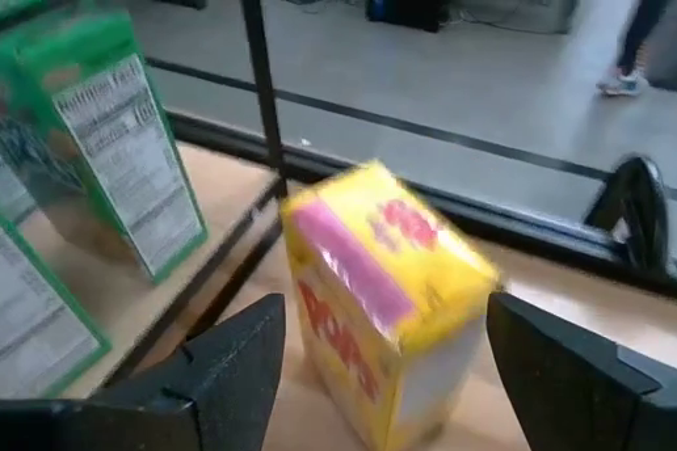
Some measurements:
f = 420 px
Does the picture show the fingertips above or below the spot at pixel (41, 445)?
Above

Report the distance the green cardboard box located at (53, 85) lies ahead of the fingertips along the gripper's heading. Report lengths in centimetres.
4.9 cm

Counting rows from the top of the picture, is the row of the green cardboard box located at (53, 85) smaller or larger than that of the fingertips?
Smaller

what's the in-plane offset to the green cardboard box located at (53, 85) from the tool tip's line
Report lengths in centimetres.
Left 10.8 cm, up 5.4 cm

